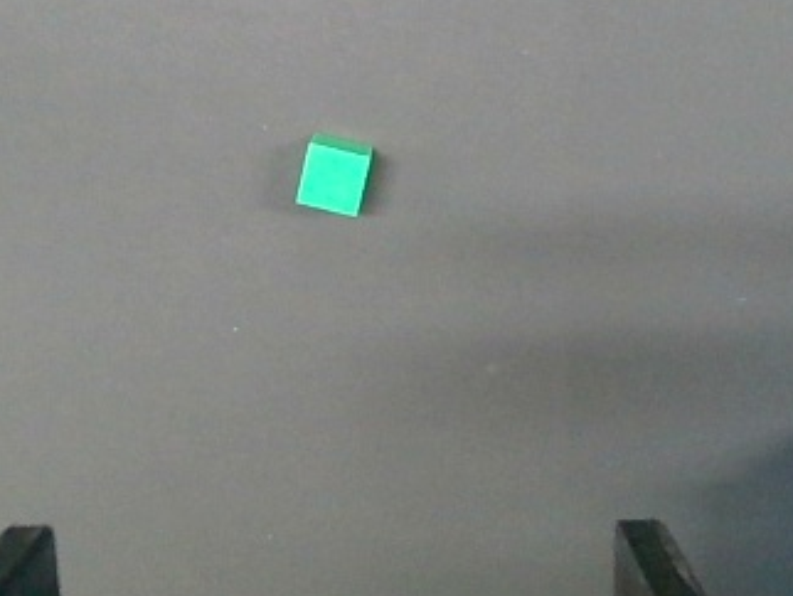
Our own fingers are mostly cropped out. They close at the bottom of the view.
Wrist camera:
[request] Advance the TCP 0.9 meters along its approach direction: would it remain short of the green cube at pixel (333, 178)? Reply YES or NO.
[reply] NO.
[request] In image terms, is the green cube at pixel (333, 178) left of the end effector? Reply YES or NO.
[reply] YES.
